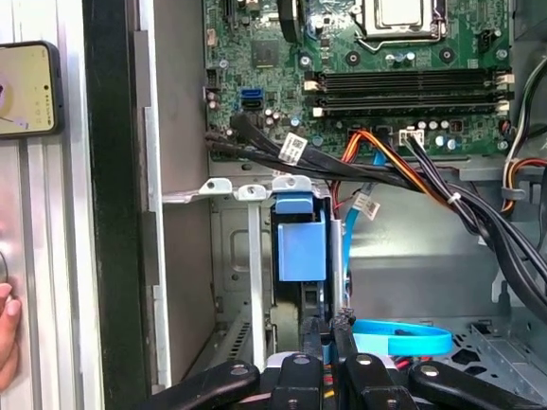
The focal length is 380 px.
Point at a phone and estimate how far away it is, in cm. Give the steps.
Pixel: (30, 64)
Endpoints: (31, 42), (31, 135)
Size in the image = 135 − 42 = 93 px
Actual size ≈ 7.9 cm
Depth = focal length × actual size / size in the image = 380 × 7.9 / 93 = 32.3 cm
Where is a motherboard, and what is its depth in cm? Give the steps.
Pixel: (328, 47)
Endpoints: (204, 56), (509, 56)
Size in the image = 509 − 204 = 305 px
Actual size ≈ 24.4 cm
Depth = focal length × actual size / size in the image = 380 × 24.4 / 305 = 30.4 cm
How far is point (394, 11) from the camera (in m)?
0.294
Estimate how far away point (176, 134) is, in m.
0.239
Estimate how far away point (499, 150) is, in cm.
30.0
